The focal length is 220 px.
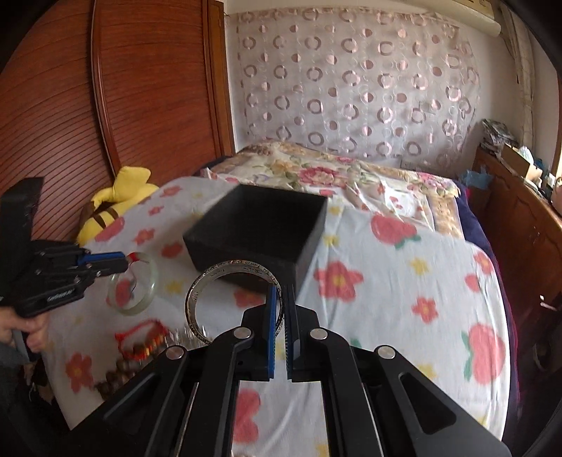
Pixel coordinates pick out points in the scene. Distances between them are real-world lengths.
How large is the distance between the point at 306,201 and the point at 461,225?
0.910 meters

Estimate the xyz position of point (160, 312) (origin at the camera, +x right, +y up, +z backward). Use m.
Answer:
(-0.133, -0.083, -0.204)

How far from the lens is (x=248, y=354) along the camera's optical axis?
0.067 m

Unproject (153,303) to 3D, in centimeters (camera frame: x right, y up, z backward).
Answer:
(-14.7, -7.7, -21.2)

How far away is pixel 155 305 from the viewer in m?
0.210

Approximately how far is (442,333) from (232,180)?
3.193 ft

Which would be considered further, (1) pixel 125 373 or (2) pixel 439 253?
(2) pixel 439 253

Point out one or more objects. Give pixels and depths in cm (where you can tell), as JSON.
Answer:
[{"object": "bed", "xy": [403, 281], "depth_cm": 22.3}, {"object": "black box", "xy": [260, 229], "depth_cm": 30.2}, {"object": "silver bangle", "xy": [210, 277]}]

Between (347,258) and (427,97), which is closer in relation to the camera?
(347,258)

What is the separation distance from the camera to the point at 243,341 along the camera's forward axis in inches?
2.71

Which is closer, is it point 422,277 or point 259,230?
point 422,277

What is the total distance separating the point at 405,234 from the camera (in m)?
0.286

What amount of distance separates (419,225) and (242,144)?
2055 millimetres

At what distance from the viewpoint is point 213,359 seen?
58mm

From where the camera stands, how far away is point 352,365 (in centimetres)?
5.5

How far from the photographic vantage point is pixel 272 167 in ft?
3.688

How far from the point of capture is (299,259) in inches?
7.11

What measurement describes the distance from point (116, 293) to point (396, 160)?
7.016 ft
